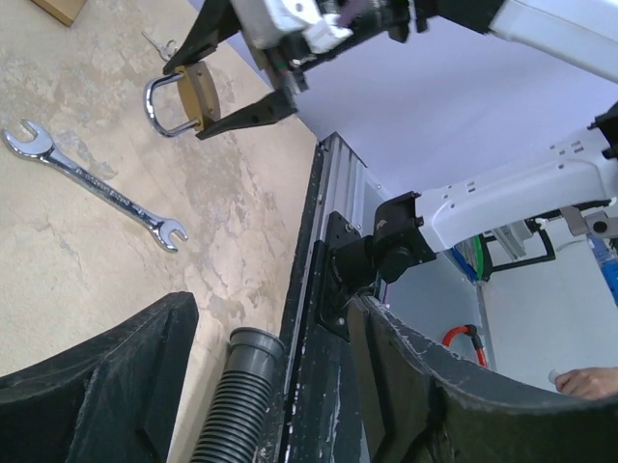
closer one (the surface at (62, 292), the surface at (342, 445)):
the surface at (62, 292)
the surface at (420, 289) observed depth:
79.2 centimeters
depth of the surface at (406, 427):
7.9 centimeters
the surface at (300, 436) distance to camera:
42.4 centimeters
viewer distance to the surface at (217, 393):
35.2 centimeters
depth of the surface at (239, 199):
50.7 centimeters
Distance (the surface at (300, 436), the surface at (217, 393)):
12.3 centimeters
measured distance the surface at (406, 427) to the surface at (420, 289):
74.2 centimeters
